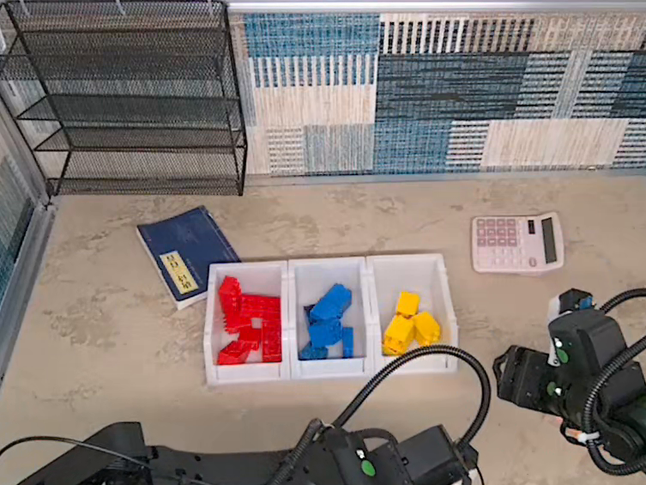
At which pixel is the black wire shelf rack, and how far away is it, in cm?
(111, 96), 111.4 cm
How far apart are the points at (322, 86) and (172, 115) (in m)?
0.271
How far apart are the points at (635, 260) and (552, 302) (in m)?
0.414
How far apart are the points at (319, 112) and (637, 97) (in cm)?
55.9
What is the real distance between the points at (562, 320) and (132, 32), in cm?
77.2
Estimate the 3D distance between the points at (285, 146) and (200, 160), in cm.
16.2
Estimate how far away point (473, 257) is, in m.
1.105
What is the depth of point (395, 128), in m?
1.181
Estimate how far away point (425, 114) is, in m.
1.164
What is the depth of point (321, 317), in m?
0.995
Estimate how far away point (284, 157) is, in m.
1.227
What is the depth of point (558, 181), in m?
1.232
